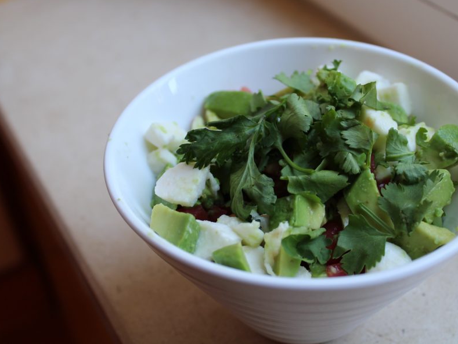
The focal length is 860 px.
Operator: How wide does the hand have to open to take the mozzarella cube near (x=181, y=184)?
(A) 3.8 centimetres
(B) 2.2 centimetres
Robot: (B)
Operator: How far is the bowl rim near (x=314, y=284) located from the salad in bowl near (x=308, y=176)?
(A) 5.8 centimetres
(B) 3.4 centimetres
(C) 2.1 centimetres
Robot: (A)
Operator: What's the distance from my viewpoint to the bowl rim near (x=314, y=284)?
(A) 17.6 centimetres
(B) 28.4 centimetres
Robot: (B)
